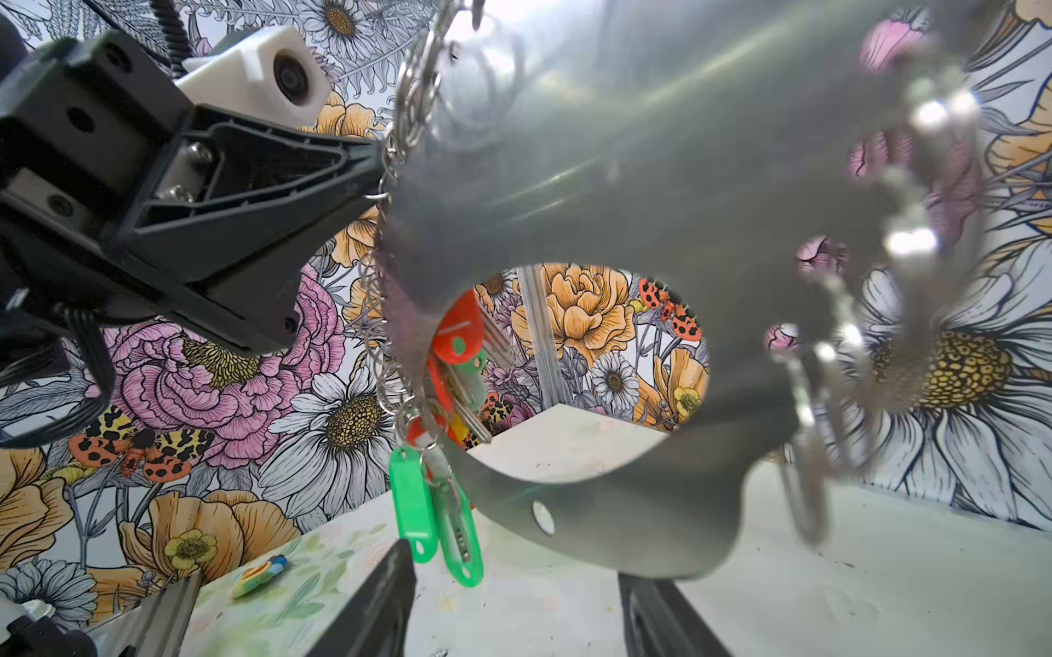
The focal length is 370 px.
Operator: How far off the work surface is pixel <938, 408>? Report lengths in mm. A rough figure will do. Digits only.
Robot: 89
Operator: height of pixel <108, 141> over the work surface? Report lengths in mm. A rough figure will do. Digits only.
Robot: 383
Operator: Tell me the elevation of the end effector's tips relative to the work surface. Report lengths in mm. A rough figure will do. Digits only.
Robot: 249
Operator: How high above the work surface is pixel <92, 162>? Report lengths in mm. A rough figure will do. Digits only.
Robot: 377
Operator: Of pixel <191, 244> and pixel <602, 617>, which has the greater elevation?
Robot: pixel <191, 244>
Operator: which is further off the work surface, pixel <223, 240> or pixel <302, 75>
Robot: pixel <302, 75>
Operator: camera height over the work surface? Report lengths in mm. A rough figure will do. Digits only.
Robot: 315
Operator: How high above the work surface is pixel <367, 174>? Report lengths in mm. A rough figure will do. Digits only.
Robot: 356
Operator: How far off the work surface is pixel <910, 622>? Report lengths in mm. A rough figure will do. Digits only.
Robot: 0
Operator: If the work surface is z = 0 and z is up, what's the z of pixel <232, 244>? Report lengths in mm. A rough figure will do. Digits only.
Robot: 344
